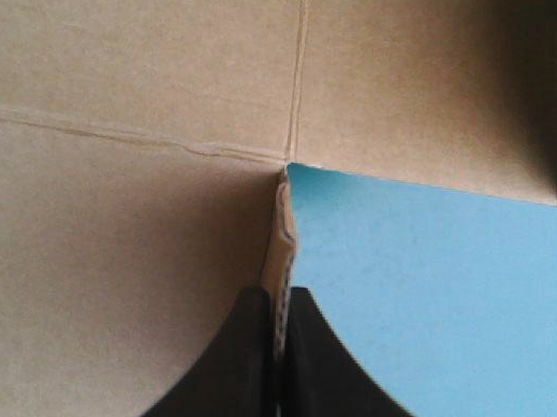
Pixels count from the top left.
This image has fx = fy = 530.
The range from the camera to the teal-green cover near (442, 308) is 279 millimetres.
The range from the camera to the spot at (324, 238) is 251 millimetres.
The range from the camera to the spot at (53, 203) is 201 millimetres.
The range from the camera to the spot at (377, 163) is 227 millimetres.
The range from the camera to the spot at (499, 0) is 239 millimetres.
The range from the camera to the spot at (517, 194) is 239 millimetres.
